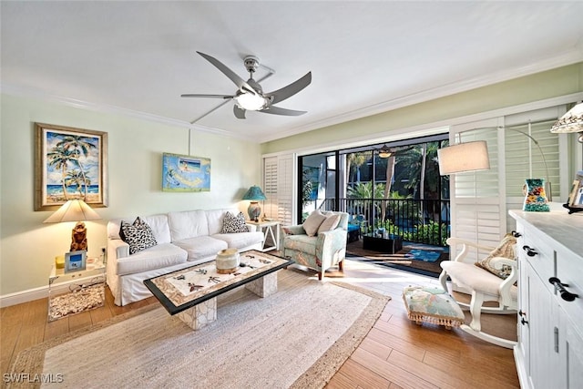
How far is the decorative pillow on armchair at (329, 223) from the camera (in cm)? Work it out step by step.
Opposite edges: (317, 234), (340, 215)
Actual size ≈ 46.1 cm
Apparent size = √((340 - 317)² + (234 - 215)²) = 30 px
Focal length ≈ 210 px
Depth = focal length × actual size / apparent size = 210 × 46.1 / 30 = 322.7 cm
